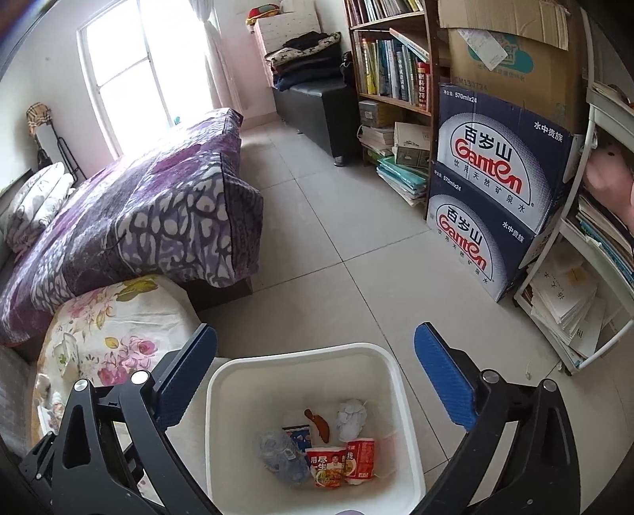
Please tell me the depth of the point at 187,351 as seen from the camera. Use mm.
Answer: I'd say 83 mm.
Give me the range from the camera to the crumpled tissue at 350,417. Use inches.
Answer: 14.7 in from the camera.
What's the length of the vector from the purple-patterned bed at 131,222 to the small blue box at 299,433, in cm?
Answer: About 56.4 cm apart.
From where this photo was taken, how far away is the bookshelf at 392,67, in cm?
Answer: That's 63.4 cm.
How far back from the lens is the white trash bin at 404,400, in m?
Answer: 0.210 m from the camera.
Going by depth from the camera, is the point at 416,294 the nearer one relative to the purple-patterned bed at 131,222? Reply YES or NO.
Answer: NO
